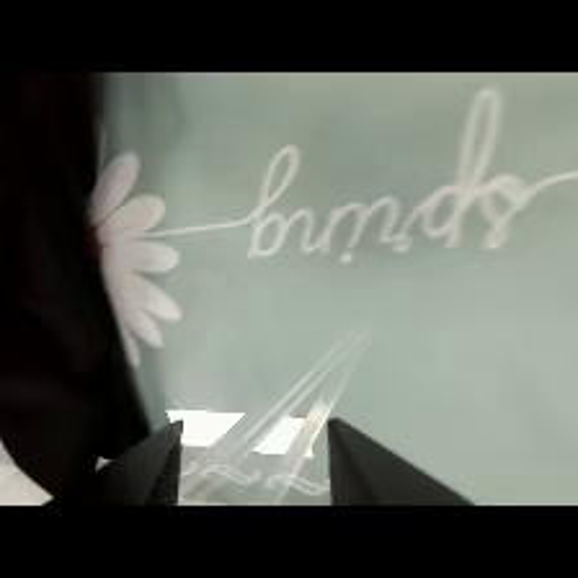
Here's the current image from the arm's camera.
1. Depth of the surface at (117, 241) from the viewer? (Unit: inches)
10.1
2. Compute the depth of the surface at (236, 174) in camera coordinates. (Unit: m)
0.215
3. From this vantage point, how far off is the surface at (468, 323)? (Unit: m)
0.192
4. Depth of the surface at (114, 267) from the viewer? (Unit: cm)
26.3
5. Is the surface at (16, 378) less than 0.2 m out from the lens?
nope
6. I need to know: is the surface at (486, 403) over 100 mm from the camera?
yep
